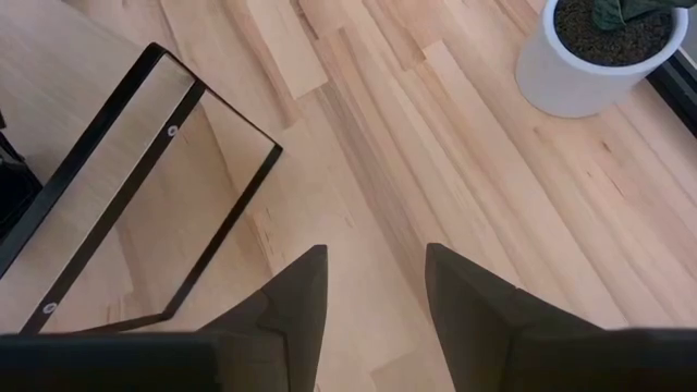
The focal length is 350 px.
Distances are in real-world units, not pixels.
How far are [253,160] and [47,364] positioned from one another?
1.116ft

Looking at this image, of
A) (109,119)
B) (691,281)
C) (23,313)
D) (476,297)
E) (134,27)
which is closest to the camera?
(476,297)

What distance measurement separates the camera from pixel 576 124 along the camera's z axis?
0.319 meters

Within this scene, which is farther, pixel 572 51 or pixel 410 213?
pixel 410 213

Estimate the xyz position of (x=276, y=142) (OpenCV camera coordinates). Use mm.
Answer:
(-72, -59, 363)

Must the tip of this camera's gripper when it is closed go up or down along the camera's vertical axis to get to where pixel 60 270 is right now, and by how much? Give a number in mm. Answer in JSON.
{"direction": "down", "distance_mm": 24}

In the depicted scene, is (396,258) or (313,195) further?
(313,195)

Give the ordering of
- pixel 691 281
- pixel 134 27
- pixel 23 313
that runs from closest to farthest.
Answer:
1. pixel 23 313
2. pixel 691 281
3. pixel 134 27

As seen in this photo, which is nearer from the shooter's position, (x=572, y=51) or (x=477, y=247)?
(x=572, y=51)

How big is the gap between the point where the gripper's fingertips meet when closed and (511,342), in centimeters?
5.2

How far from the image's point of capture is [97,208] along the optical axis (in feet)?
0.695

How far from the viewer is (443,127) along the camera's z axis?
339 mm

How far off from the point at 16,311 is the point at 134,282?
155 mm

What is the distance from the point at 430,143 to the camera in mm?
337

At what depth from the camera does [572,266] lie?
29.8cm

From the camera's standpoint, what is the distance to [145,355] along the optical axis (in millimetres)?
34

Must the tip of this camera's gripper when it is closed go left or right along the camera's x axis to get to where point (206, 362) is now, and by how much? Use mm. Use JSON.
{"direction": "left", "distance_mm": 24}

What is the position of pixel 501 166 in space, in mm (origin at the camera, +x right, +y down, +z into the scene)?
(143, -31, 323)

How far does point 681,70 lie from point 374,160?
0.272 m

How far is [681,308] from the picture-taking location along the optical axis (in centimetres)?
28.1

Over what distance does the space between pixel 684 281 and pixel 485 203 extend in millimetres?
166

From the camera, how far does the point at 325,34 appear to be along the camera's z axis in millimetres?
380

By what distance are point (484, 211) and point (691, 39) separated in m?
0.236

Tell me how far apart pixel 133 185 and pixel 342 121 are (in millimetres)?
202

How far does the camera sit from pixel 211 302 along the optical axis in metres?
0.341

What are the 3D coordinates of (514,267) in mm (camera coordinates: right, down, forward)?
(146, 59, 305)

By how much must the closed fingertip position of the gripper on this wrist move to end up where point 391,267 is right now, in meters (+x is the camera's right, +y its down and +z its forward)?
(0.031, 0.043, 0.211)
